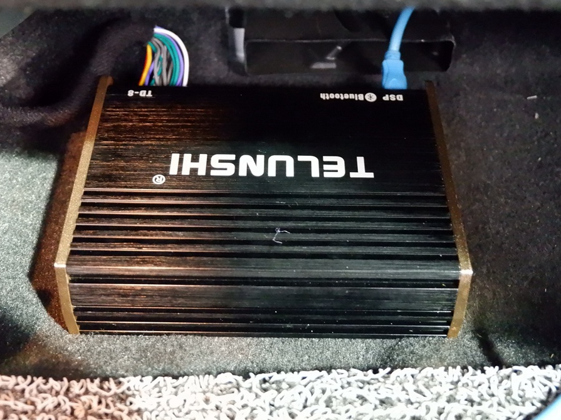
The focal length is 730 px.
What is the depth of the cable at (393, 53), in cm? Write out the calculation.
Opposite edges: (404, 8), (398, 89)
Physical size ≈ 4.8 cm
Size in the image = √((404 − 398)² + (89 − 8)²) = 81 px
Depth = focal length × physical size / size in the image = 730 × 4.8 / 81 = 43.3 cm
